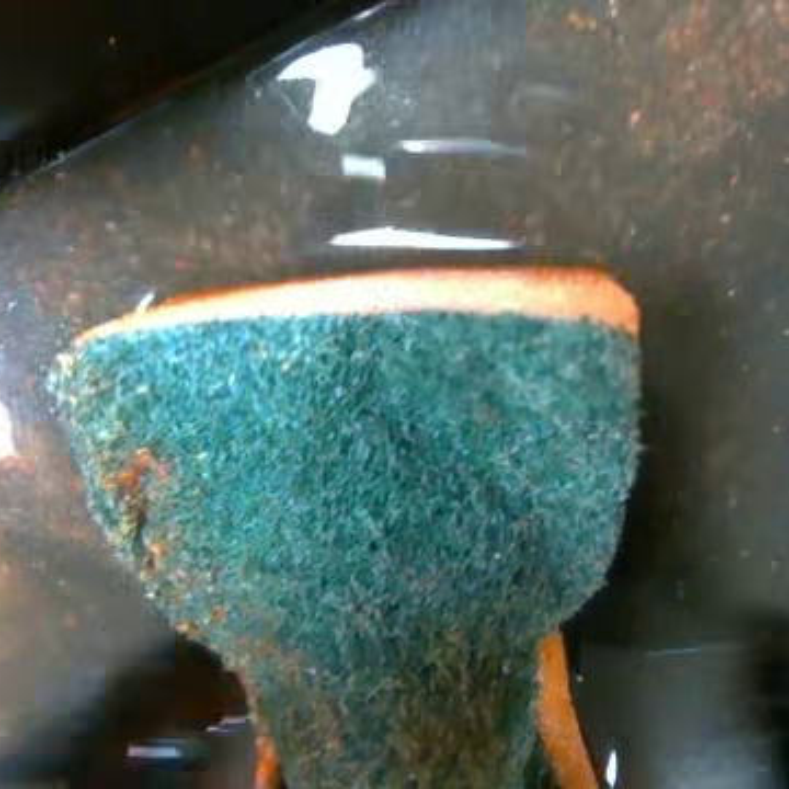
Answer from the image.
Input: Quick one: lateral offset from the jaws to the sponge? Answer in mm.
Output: left: 13
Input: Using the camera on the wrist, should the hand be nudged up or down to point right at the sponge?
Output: up
